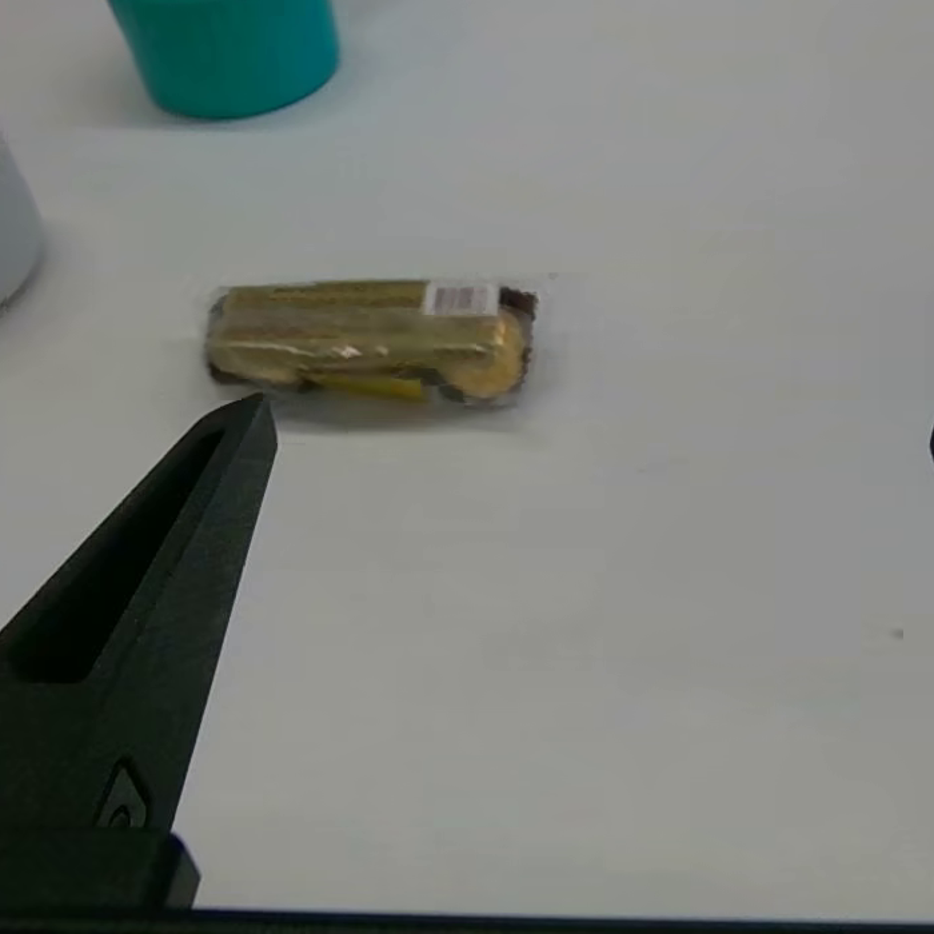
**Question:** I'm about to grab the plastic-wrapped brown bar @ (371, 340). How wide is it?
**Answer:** 4.1 centimetres.

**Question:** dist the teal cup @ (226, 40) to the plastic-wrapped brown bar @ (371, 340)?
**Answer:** 21.7 centimetres.

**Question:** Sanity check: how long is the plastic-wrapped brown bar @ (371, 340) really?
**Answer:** 11.3 centimetres.

